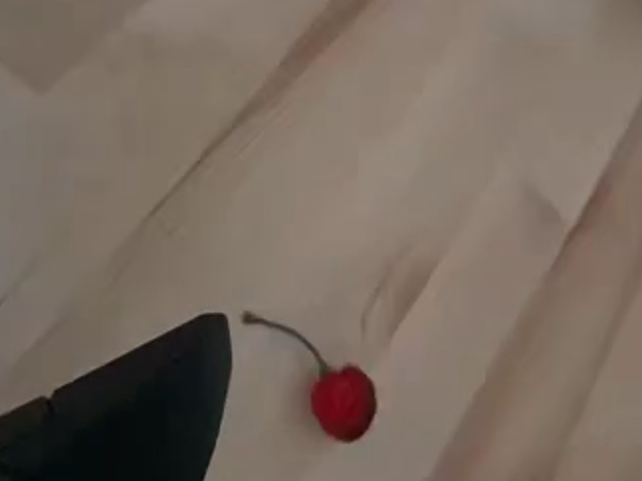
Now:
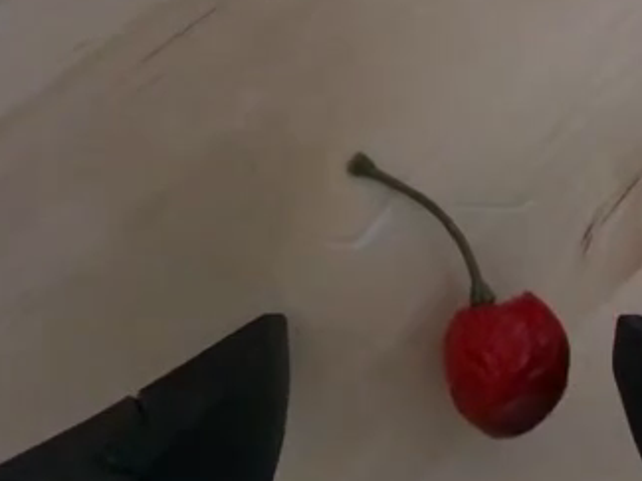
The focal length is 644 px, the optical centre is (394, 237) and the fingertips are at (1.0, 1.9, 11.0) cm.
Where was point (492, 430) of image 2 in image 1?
[343, 438]
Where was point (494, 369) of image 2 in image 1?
[338, 407]
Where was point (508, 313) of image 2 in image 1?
[340, 377]
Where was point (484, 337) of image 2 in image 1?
[330, 391]
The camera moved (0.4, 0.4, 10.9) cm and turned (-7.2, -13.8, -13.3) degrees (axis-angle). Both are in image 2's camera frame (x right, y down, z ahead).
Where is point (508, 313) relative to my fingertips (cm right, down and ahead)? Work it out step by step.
Same point in image 1: (340, 377)
Lens distortion: too large to triangulate
Estimated depth ≈ 10.1 cm
Right of the camera = (x − centre x) × depth / focal length = (508 − 394) × 10.1 / 644 = 1.8 cm
Down from the camera = (y − centre y) × depth / focal length = (313 − 237) × 10.1 / 644 = 1.2 cm
From the fingertips = (right, down, depth) − fingertips = (1.8, 1.2, 10.1) − (1.0, 1.9, 11.0) = (0.8, -0.7, -0.9) cm
Between the fingers? yes
